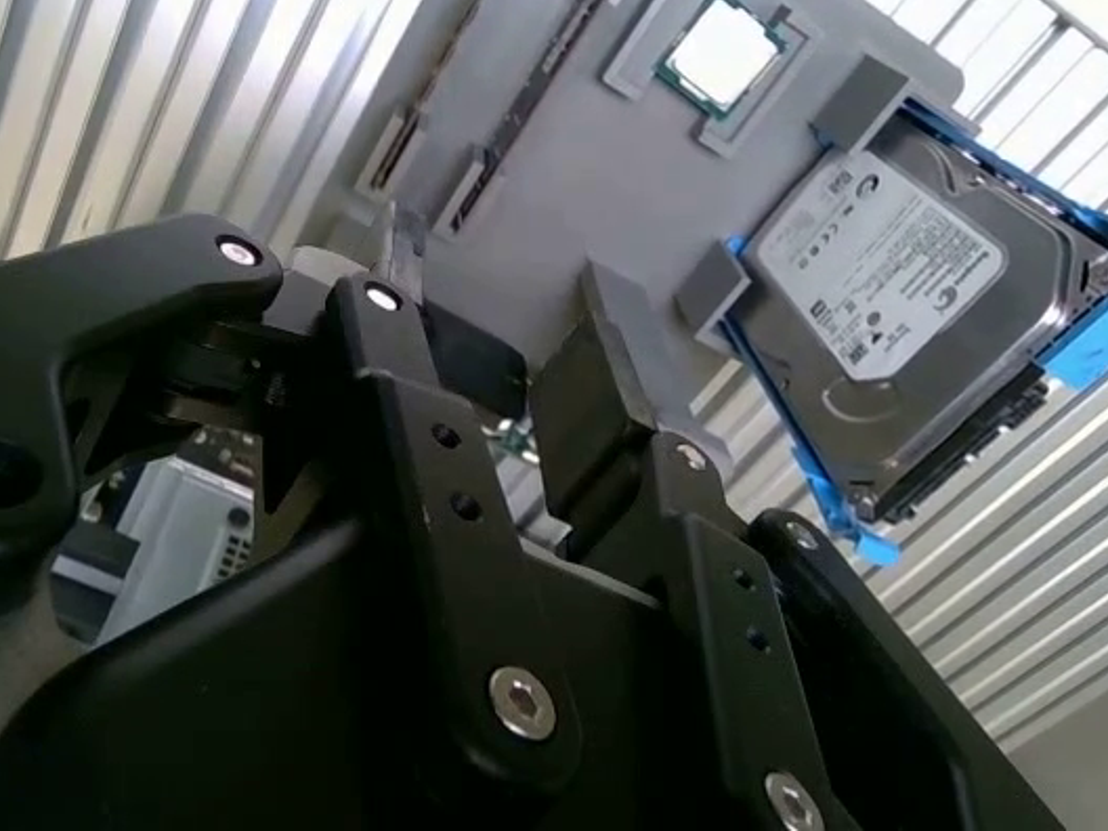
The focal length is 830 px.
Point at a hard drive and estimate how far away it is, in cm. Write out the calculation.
Location: (903, 307)
Edge pixels: (783, 406), (1033, 197)
Size in the image = √((1033 - 783)² + (406 - 197)²) = 326 px
Actual size ≈ 10.2 cm
Distance = focal length · actual size / size in the image = 830 · 10.2 / 326 = 26.0 cm
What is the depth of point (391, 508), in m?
0.078
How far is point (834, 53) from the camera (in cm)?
32.5
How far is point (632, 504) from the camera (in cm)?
11.2
